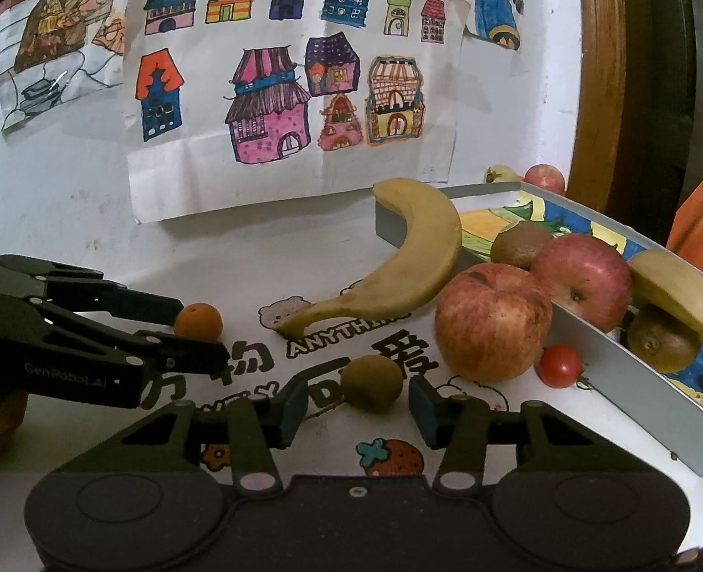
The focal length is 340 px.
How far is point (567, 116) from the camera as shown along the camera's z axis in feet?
1.393

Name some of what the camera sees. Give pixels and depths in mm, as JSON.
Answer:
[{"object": "banana", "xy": [414, 270], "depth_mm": 192}, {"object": "loose kiwi", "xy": [372, 382], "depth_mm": 152}, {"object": "grey tray", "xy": [605, 352], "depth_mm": 142}, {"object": "cherry tomato", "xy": [560, 366], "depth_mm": 158}, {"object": "pale green fruit", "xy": [500, 174], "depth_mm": 429}, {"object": "apple", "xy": [582, 279], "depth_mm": 162}]

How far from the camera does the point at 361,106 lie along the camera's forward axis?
312mm

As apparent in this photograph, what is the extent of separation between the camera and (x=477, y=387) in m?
0.170

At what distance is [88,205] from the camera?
23.1cm

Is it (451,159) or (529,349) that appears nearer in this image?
(529,349)

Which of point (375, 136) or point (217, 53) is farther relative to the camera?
point (375, 136)

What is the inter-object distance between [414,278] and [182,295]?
17.9 centimetres

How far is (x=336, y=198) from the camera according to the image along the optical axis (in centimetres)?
35.5

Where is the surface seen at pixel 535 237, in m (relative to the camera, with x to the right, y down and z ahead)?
(0.134, -0.036, 0.222)

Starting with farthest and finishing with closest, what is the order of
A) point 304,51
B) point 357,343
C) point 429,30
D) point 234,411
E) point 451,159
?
point 451,159, point 429,30, point 304,51, point 357,343, point 234,411

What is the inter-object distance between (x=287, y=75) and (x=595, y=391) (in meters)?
0.342

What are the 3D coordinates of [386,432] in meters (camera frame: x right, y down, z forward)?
(0.016, 0.068, 0.149)

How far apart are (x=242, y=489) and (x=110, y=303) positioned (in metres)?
0.180

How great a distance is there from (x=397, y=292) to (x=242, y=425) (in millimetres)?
125

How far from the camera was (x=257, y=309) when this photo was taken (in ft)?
0.763

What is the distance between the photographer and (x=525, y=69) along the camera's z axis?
0.395 metres

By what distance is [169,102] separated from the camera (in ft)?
0.756
